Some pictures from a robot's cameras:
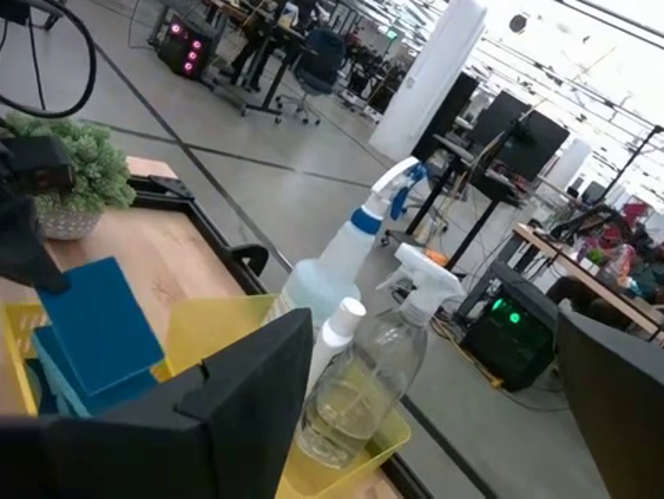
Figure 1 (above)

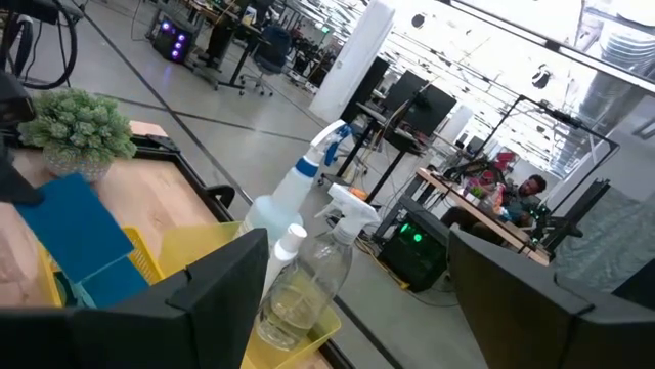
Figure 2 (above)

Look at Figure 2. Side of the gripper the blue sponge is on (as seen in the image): left
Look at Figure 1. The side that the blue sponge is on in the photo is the left.
